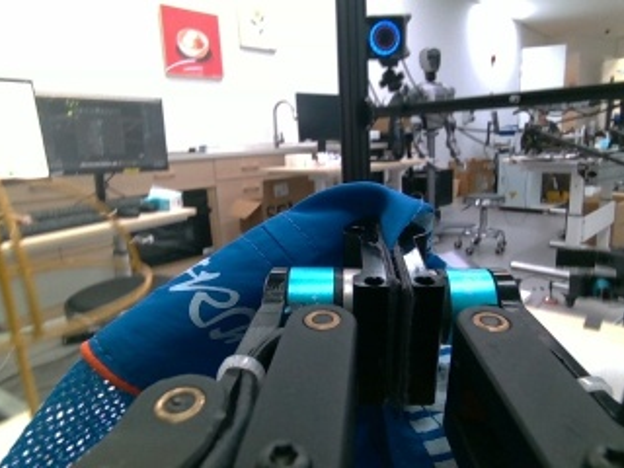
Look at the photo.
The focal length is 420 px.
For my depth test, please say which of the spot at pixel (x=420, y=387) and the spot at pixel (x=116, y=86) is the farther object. The spot at pixel (x=116, y=86).
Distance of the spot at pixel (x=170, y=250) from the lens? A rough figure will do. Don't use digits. Two hundred eighty centimetres.
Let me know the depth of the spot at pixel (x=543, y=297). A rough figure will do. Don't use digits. Two hundred sixteen centimetres.
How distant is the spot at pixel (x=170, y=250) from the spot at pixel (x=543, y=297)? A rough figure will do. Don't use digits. Two hundred twenty-four centimetres.
